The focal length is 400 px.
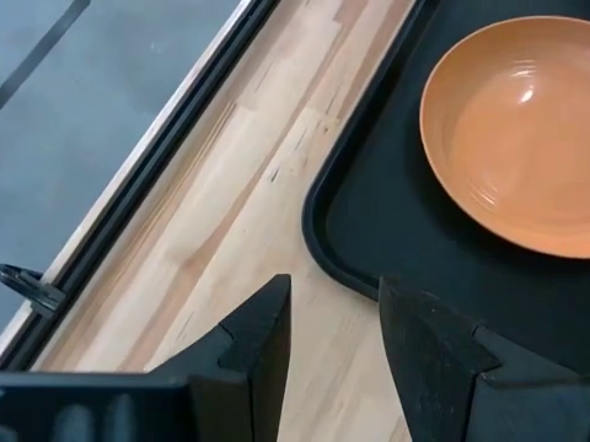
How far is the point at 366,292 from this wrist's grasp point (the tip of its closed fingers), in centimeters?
23.7

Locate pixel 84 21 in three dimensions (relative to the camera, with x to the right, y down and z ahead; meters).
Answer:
(-0.878, -0.832, 1.672)

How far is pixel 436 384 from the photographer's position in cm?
7.1

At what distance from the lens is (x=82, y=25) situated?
5.462ft

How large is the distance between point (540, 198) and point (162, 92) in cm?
143.4

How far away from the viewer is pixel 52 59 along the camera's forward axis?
1.622 m

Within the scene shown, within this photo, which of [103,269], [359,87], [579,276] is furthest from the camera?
[359,87]

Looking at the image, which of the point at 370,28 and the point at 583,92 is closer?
the point at 583,92

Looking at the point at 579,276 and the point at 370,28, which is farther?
the point at 370,28

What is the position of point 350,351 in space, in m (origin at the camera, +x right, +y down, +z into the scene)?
(0.049, 0.113, 0.343)

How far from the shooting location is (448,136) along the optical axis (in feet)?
1.272

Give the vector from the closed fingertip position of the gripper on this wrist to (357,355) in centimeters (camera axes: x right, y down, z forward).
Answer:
(4.1, 9.6, 23.2)

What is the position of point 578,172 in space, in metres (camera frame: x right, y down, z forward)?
(0.269, -0.046, 0.369)

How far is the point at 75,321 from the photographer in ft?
1.228

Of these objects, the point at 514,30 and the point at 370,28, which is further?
the point at 370,28

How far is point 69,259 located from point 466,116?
412 millimetres

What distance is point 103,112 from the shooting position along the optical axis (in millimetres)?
1510

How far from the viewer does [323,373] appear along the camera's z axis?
1.111 ft

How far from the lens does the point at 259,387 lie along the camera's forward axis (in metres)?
0.064

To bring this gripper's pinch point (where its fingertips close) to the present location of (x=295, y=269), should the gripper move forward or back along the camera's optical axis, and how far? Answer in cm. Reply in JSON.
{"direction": "forward", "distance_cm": 26.2}

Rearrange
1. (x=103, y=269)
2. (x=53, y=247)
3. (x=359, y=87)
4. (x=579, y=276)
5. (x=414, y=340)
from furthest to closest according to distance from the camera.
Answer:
(x=53, y=247) > (x=359, y=87) > (x=103, y=269) > (x=579, y=276) > (x=414, y=340)

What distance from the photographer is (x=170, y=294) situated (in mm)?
374

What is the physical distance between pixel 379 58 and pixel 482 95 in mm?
117

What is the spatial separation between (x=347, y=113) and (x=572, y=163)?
224mm

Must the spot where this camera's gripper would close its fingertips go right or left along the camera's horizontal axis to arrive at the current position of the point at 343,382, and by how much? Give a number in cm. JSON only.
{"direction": "right", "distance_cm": 2.9}

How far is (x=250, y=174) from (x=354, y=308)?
16.8 cm

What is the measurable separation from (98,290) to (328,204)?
0.770 ft
